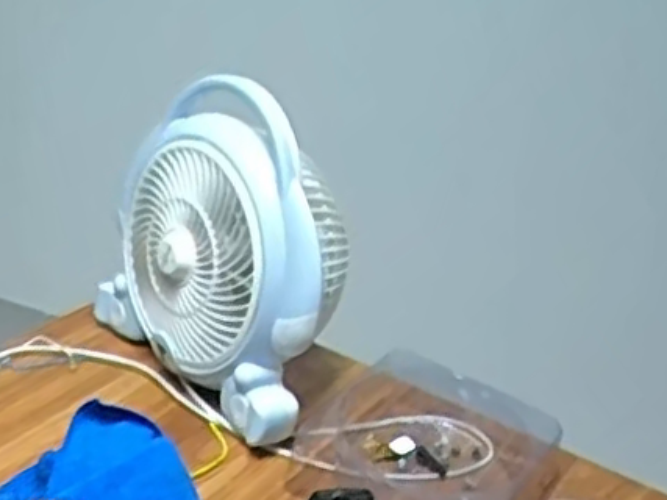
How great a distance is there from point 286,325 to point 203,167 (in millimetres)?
150

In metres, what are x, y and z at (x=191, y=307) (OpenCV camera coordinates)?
(-0.119, 0.048, 0.779)

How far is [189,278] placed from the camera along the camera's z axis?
2.544 feet

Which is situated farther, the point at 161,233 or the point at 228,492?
the point at 161,233

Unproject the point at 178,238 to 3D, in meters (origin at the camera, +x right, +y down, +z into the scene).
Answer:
(-0.129, -0.010, 0.779)

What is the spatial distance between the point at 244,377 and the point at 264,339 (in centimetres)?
3.8

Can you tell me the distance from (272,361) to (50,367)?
8.69 inches

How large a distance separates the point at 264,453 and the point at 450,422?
17.6cm

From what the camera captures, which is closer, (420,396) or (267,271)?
(267,271)

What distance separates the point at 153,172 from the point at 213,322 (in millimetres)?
150

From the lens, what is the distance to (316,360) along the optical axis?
2.960 ft

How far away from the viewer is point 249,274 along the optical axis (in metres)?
0.743

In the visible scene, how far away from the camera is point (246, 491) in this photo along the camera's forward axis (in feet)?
2.351

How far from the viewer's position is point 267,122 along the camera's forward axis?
737 mm

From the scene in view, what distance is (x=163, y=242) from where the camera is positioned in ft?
2.618

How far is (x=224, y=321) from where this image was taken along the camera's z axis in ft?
2.484

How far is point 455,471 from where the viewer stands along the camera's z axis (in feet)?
2.521

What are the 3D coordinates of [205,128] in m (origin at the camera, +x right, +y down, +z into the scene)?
(-0.107, -0.101, 0.780)

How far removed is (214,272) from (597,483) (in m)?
0.372

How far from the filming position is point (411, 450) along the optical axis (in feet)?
2.526
